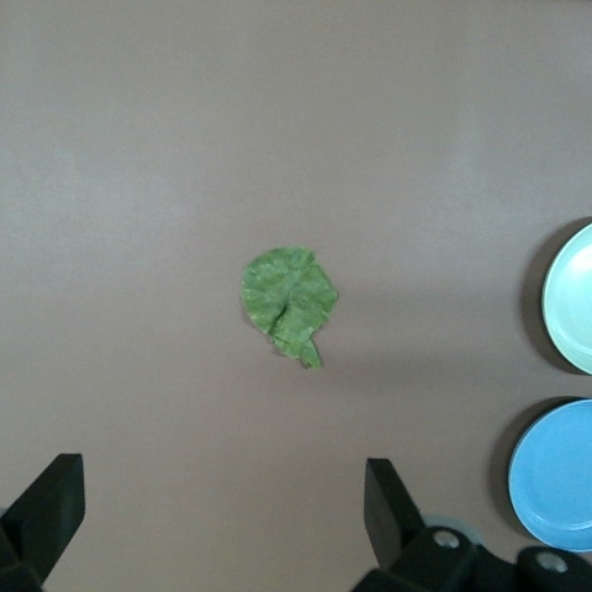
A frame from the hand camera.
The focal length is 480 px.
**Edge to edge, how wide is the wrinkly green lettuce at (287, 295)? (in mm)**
109

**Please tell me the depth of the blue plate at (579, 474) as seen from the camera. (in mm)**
602

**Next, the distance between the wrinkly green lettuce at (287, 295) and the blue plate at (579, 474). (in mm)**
438

